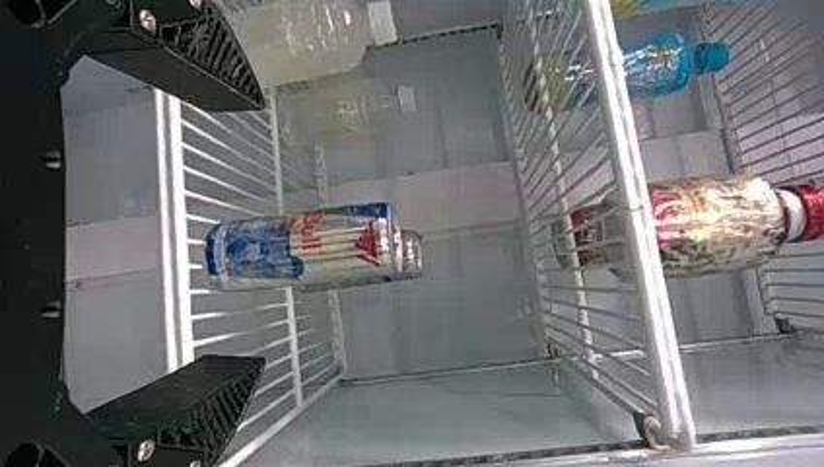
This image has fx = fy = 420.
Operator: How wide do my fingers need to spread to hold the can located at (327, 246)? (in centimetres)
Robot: ~4.9 cm
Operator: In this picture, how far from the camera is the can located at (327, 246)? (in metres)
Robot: ~0.282 m
